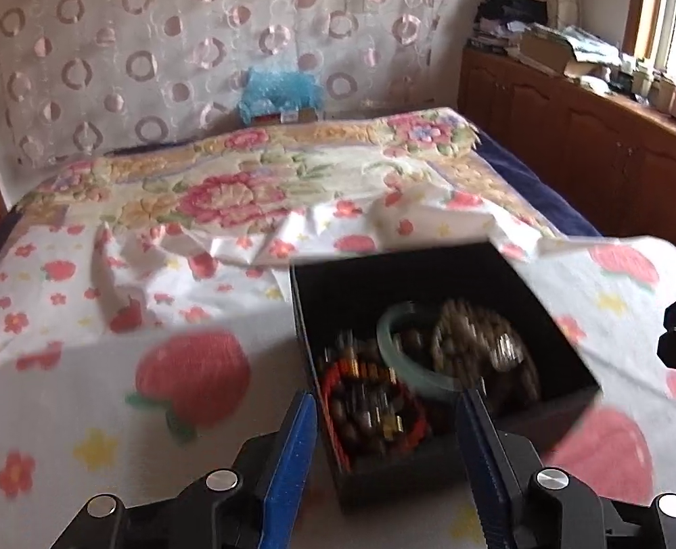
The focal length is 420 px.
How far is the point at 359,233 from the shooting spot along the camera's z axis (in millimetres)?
850

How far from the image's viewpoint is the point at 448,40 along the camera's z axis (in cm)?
188.7

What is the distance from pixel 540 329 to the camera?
0.671 ft

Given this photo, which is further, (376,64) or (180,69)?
(376,64)

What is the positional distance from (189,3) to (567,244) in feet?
5.86

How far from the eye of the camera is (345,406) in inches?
8.15

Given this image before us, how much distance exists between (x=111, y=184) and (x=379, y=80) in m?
1.41

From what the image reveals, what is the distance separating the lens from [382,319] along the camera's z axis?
23.5 centimetres

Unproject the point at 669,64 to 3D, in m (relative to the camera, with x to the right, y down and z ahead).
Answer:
(1.506, -1.036, 1.301)

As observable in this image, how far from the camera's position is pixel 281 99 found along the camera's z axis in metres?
1.81

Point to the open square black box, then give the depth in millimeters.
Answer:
(565, 378), 183 millimeters

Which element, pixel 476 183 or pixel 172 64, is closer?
pixel 476 183

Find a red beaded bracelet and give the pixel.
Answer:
(342, 412)

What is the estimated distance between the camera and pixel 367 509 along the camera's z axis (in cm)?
17.5

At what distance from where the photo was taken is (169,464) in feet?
0.64

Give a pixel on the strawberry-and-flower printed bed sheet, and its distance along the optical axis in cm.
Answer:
(118,446), 20.1 cm

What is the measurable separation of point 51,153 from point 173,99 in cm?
67.8

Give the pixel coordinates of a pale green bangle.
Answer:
(396, 358)

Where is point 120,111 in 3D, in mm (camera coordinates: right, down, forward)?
(-1040, -764, 1660)

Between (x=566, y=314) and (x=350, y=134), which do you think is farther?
(x=350, y=134)

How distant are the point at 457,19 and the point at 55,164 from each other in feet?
7.07
